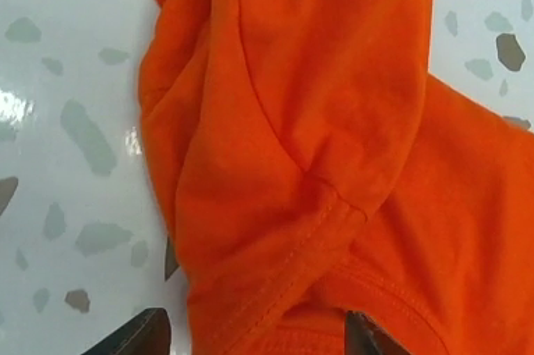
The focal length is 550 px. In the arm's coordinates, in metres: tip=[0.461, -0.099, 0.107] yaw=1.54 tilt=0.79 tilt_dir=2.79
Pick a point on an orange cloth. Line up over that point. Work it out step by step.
Orange cloth: pixel (329, 181)
Where the gripper would land: (204, 273)
Error right in the image: about 0.051 m
Error up in the image: about 0.038 m
Image right, in the arm's axes = (cos(yaw), sin(yaw)) = (cos(1.54), sin(1.54)) = (0.031, 1.000)
Image up, in the arm's axes = (-sin(yaw), cos(yaw)) = (-1.000, 0.031)
Move = error right * image right + error up * image up = 0.051 * (0.031, 1.000) + 0.038 * (-1.000, 0.031) = (-0.036, 0.052) m
Goal = tip + move = (0.461, -0.099) + (-0.036, 0.052) = (0.425, -0.047) m
Distance to move = sqrt((-0.036)^2 + 0.052^2) = 0.063 m
Lined up before the move (within 0.02 m)? 0.063 >= 0.02, so no
